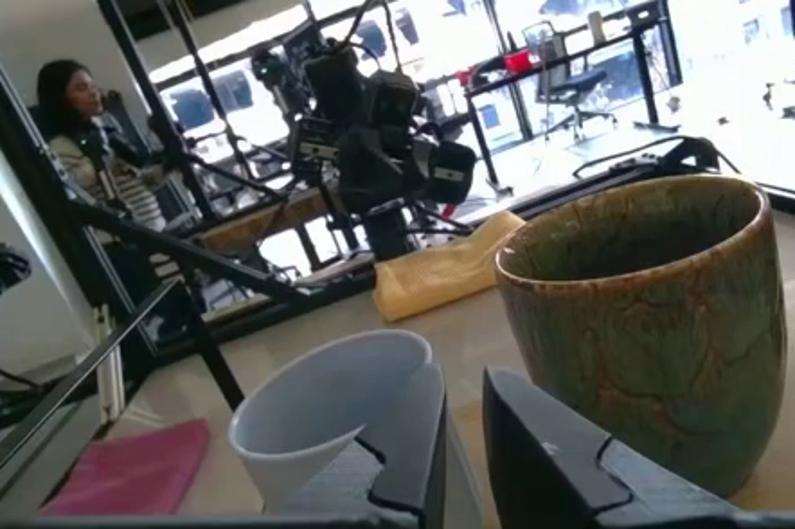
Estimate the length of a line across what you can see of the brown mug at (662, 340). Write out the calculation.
True size: about 8.9 cm
Edges: (524, 359), (784, 325)
Size in pixels = sqrt((784 - 524)^2 + (359 - 325)^2) = 262 px
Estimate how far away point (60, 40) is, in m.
3.650
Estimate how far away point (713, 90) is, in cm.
385.9
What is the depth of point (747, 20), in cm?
387.0
